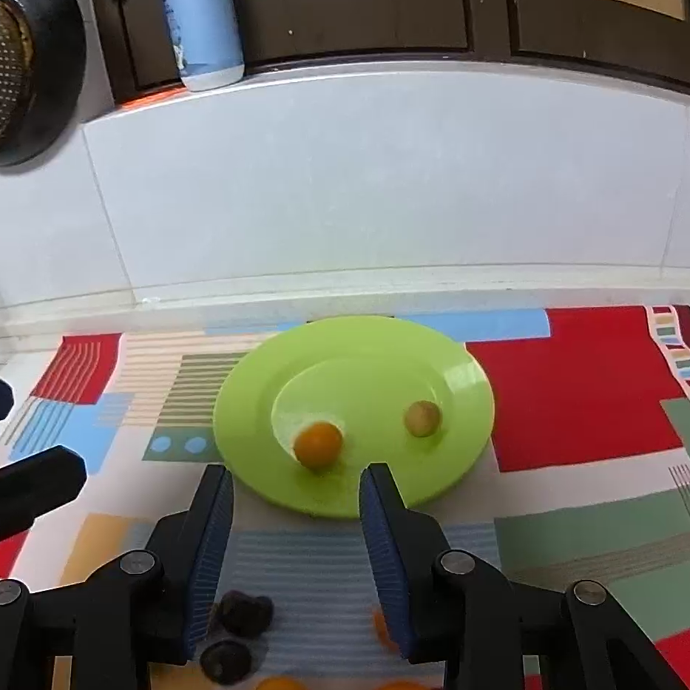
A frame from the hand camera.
Q1. In the real world, how wide is the small orange fruit near 319,444?
1. 1.2 cm 2. 2.1 cm 3. 6.1 cm 4. 3.6 cm
A1. 4

Q2. Is it the green plate near 353,374 or the patterned cloth near 623,467 that's closer to the camera?
1. the patterned cloth 2. the green plate
A2. 1

